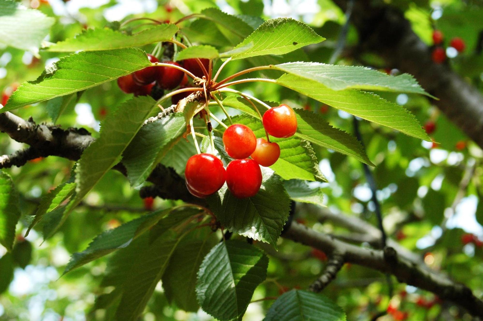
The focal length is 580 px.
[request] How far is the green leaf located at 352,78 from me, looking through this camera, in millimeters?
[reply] 266 mm.
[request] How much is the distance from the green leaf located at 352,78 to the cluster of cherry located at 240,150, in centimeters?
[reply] 6.6 cm.
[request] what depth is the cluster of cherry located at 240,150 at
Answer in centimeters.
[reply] 29.2 cm.
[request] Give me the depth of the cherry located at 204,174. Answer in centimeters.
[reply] 28.6 cm.
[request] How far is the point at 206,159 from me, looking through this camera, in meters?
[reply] 0.288 m.
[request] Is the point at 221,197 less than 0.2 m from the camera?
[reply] Nope.
